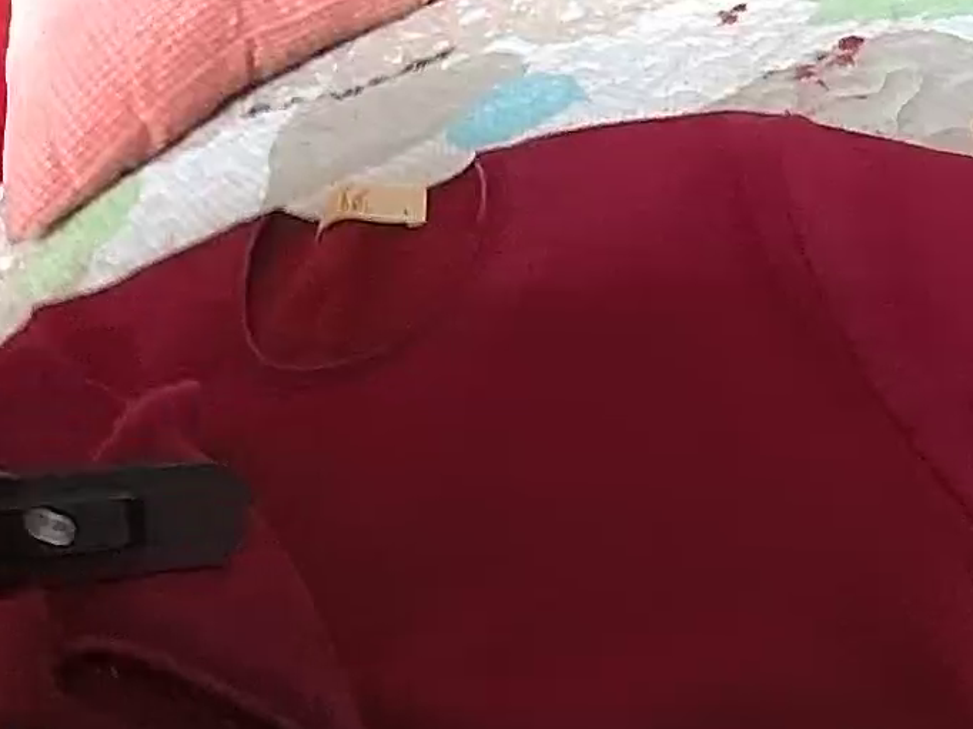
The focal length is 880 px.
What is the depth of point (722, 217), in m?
0.235
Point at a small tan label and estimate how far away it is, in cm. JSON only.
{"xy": [384, 203], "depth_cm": 31.3}
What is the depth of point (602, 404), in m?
0.217
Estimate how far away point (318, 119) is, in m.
0.399
